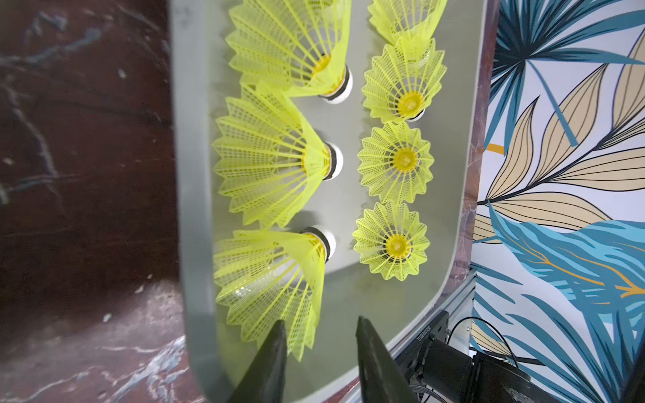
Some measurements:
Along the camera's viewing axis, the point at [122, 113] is 10.0 cm out.
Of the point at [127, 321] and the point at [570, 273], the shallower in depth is the point at [127, 321].
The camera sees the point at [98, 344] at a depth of 10.3 cm.
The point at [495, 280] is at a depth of 55.4 cm.
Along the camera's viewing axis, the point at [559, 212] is 46.0 cm out.
